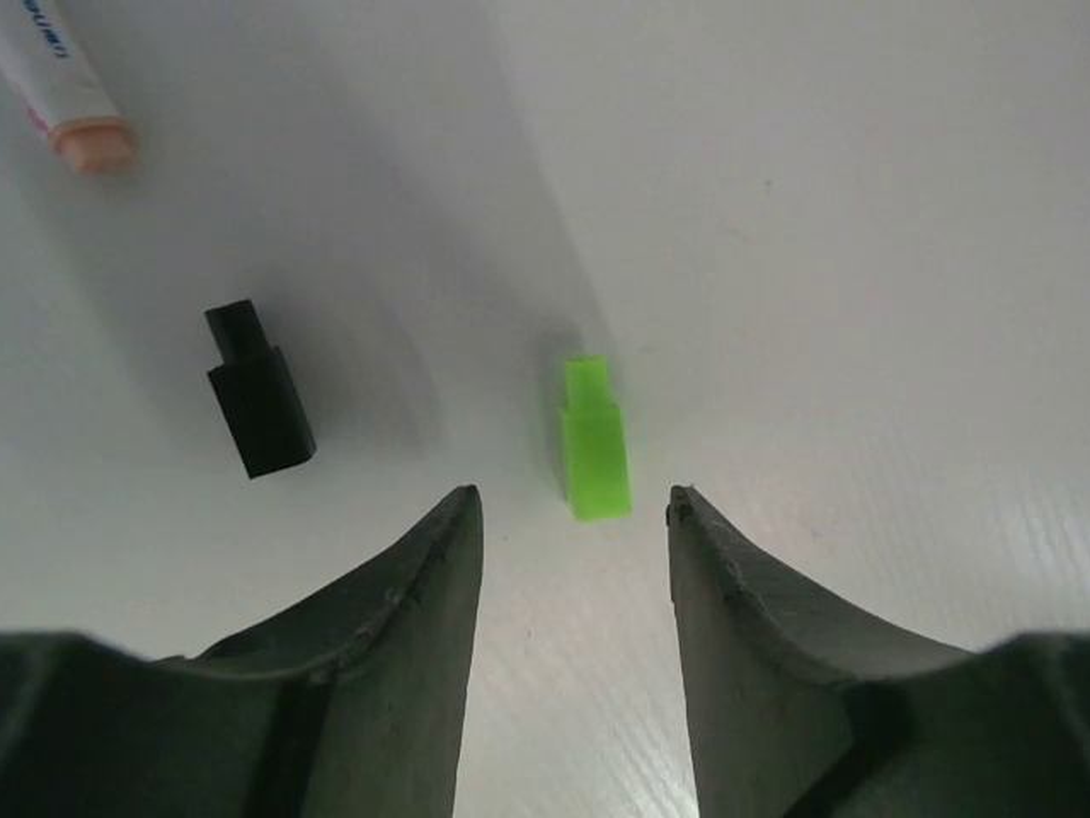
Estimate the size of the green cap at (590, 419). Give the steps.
Physical span ≈ 3.4 cm
Opposite edges: (583, 356), (602, 517)
Apparent span = √((602 − 583)² + (517 − 356)²) = 162 px
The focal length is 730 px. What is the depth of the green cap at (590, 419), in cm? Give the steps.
Depth = focal length × physical span / apparent span = 730 × 3.4 / 162 = 15.3 cm
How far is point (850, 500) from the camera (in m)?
0.180
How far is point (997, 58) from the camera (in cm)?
16.2
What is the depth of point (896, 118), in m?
0.161
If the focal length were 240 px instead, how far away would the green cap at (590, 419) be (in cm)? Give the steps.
Depth = focal length × physical span / apparent span = 240 × 3.4 / 162 = 5.0 cm
